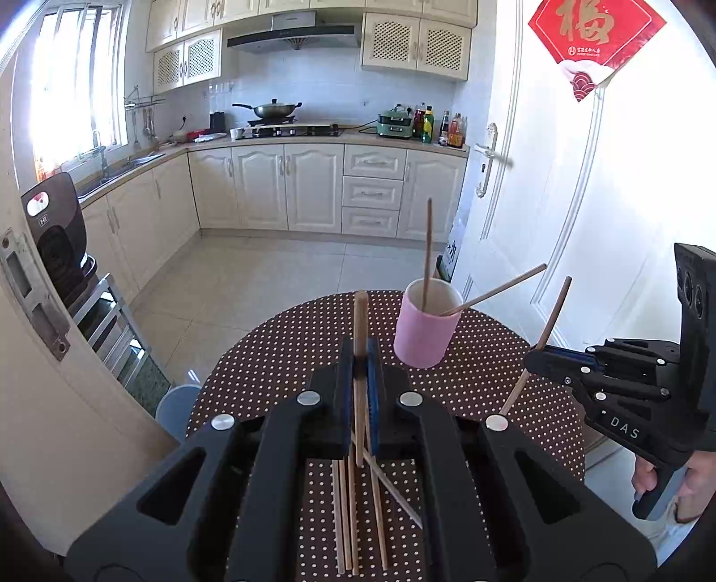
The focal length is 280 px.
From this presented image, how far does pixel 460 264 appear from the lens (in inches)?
38.68

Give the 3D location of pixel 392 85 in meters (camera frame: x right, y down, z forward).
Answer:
(0.245, -1.458, 1.740)

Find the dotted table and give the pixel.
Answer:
(492, 380)

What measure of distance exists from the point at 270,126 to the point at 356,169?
2.287 feet

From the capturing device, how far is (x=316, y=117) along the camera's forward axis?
1.92m

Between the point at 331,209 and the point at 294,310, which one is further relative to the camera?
the point at 331,209

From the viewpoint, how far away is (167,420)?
0.63 meters

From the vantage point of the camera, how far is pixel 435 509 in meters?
0.04

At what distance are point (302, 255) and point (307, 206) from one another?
1.163 ft

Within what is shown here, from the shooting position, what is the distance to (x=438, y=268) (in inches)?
60.43

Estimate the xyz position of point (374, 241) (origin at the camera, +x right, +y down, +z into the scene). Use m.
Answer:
(0.107, -0.255, 2.009)

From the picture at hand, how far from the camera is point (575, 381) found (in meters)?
0.12

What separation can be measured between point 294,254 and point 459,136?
138.8 centimetres

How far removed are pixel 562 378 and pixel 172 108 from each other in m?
2.96

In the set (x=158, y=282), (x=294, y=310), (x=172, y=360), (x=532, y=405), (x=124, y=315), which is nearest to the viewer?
(x=532, y=405)

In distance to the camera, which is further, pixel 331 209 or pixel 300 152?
pixel 331 209

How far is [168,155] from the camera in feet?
4.64

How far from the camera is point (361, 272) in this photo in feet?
5.65
